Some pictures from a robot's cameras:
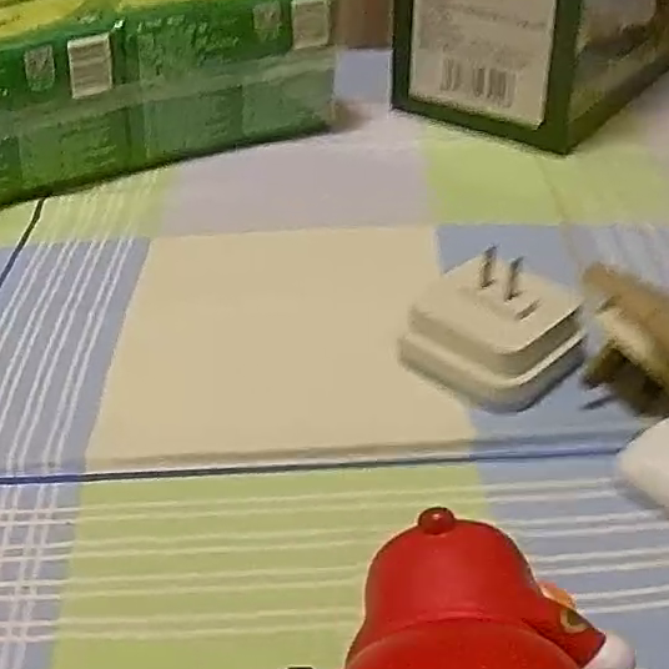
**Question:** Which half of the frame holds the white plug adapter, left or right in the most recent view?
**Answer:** right

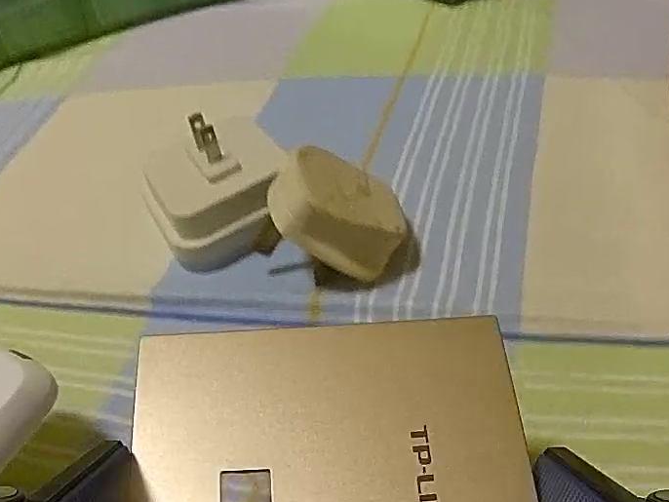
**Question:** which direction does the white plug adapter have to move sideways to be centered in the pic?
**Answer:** right

